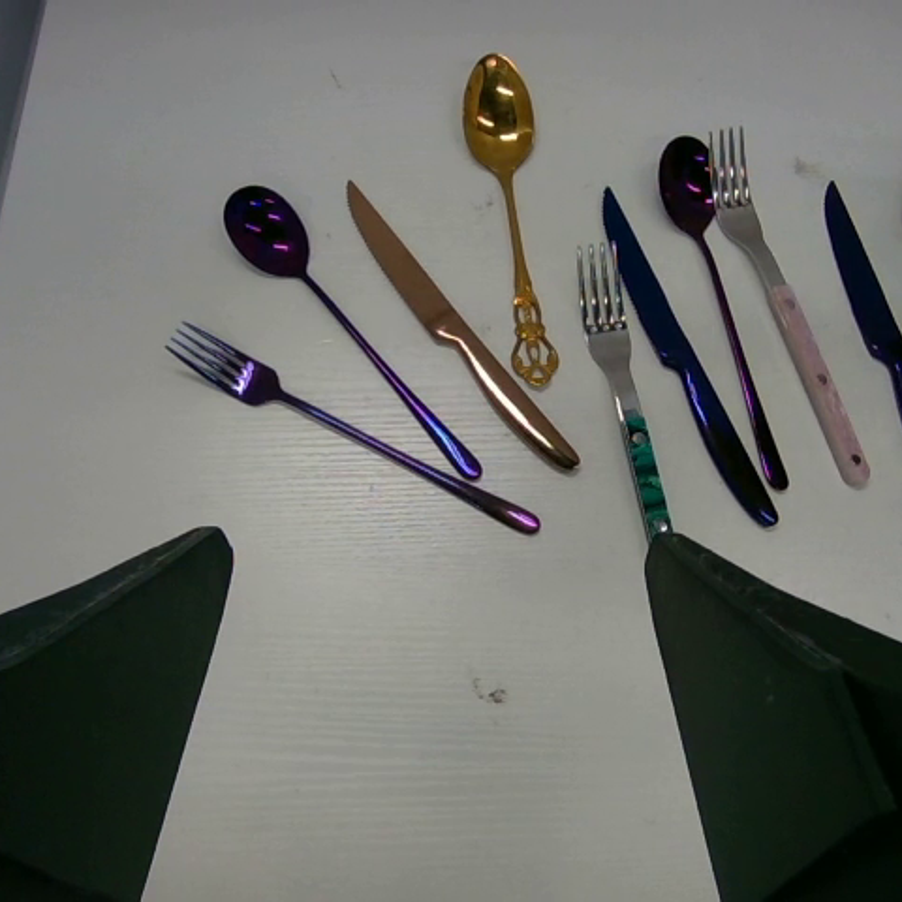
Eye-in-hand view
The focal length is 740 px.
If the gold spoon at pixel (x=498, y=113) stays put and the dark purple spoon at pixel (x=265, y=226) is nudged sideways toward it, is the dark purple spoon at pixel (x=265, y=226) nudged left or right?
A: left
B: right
B
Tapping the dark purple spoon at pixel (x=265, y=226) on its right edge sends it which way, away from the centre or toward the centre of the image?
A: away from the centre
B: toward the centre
A
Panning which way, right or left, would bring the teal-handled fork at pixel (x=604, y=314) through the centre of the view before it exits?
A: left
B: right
B
